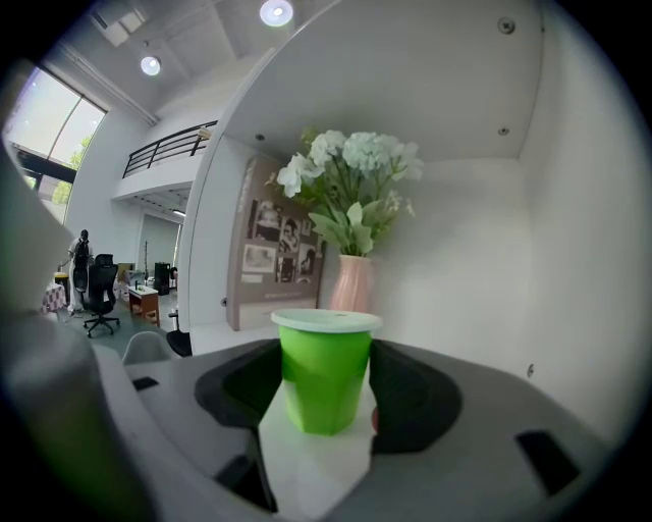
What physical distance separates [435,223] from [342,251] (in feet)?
0.461

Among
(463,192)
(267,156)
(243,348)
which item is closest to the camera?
(243,348)

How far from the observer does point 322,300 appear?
0.321 meters

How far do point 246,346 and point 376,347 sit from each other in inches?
2.98

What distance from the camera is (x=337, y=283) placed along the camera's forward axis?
213 millimetres

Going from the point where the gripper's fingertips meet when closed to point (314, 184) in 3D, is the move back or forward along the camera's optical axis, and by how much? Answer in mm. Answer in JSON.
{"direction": "forward", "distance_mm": 64}

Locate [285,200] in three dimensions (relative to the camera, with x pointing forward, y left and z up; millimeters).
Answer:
(244, 69, 102)

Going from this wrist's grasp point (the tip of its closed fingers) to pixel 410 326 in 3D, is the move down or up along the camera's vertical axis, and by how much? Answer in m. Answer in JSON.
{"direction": "down", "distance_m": 0.045}

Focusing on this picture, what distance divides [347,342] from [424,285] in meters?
0.176

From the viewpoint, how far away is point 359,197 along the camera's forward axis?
0.170 metres

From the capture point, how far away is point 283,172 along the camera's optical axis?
177 mm

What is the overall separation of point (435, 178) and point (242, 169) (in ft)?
1.009

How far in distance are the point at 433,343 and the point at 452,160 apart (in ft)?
0.890

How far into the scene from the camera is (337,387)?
0.245 feet

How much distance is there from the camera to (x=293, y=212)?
260mm

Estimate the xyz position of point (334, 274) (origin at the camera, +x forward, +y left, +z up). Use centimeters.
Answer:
(30.9, -1.5, -2.8)

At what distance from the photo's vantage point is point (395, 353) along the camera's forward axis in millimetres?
68

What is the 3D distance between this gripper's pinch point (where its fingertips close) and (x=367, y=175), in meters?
0.159

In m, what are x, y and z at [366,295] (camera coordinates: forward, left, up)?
(0.202, -0.053, -0.047)

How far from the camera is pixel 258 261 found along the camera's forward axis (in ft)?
0.722

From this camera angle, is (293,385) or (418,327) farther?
(418,327)

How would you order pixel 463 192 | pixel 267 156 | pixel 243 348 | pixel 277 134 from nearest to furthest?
pixel 243 348
pixel 463 192
pixel 277 134
pixel 267 156

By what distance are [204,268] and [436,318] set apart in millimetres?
338

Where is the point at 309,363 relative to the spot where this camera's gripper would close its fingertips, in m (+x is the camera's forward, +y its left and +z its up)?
(-0.032, 0.003, -0.003)

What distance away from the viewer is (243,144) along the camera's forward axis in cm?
20.4

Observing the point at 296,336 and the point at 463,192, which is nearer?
the point at 296,336

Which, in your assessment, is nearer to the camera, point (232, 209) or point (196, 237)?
point (196, 237)
